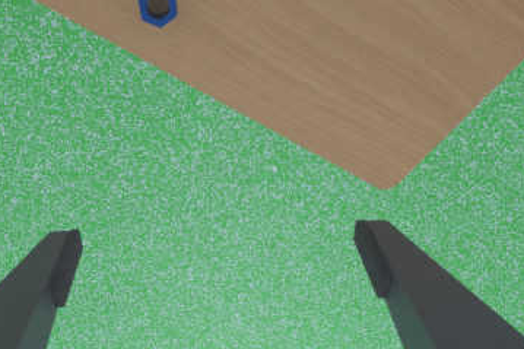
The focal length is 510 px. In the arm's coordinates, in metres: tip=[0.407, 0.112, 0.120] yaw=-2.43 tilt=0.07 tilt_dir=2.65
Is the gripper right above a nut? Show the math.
Nut: pixel (153, 16)
Where the gripper would land: (198, 10)
Offset right in the image ~ -0.023 m
Offset up in the image ~ 0.000 m
Image right, in the arm's axes = (cos(yaw), sin(yaw)) = (cos(-2.43), sin(-2.43)) = (-0.757, -0.653)
Image up, in the arm's axes = (-sin(yaw), cos(yaw)) = (0.653, -0.757)
Move = offset right * image right + offset up * image up = -0.023 * (-0.757, -0.653) + 0.000 * (0.653, -0.757) = (0.017, 0.015) m
Goal = tip + move = (0.407, 0.112) + (0.017, 0.015) = (0.424, 0.127) m
Length of the move = sqrt(0.017**2 + 0.015**2) = 0.023 m
Lined up (within 0.02 m)? 0.023 >= 0.02, so no
